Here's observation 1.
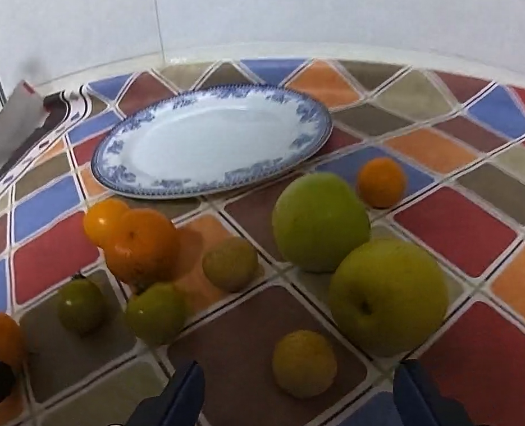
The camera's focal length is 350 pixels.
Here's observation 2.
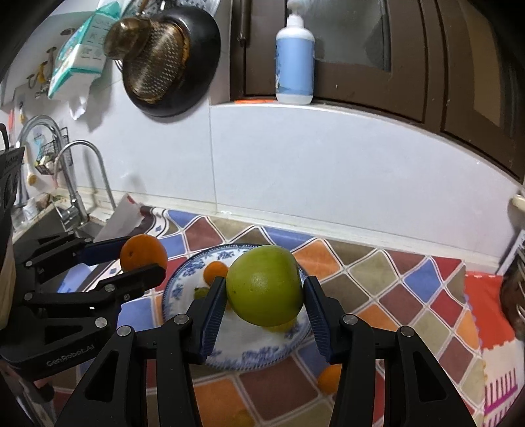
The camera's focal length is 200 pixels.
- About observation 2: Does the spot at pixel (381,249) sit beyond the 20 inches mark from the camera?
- no
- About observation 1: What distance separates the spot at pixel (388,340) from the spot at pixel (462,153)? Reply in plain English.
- Straight line: 9.0 inches.
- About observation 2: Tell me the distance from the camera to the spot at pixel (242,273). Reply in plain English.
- Maybe 4.1 inches.
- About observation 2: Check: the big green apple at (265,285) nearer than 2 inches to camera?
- no
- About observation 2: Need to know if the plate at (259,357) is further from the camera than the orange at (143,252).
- yes
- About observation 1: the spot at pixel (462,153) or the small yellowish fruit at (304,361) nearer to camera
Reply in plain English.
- The small yellowish fruit at (304,361) is closest.
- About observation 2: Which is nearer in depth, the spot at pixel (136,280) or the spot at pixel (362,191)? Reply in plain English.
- Closer: the spot at pixel (136,280)
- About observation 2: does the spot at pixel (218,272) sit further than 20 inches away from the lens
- no
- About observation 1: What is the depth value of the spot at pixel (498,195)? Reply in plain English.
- 8.8 inches, roughly.
